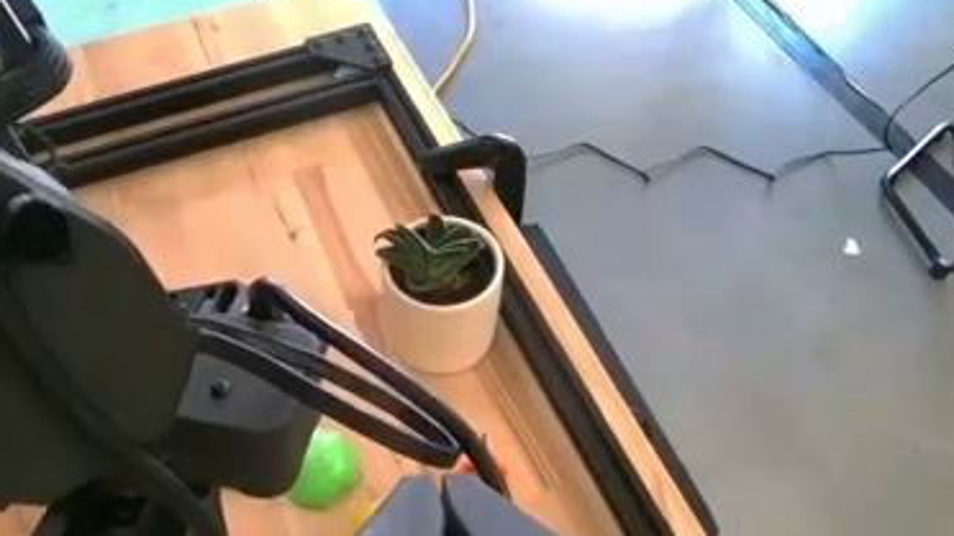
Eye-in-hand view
**Question:** Can you confirm whether the small potted plant seen at (437,250) is narrower than 0.096 meters? Answer yes or no.
**Answer:** yes

**Question:** Which vertical direction in the frame gets the small white pot seen at (437,334) over to the small potted plant seen at (437,250)?
**Answer:** up

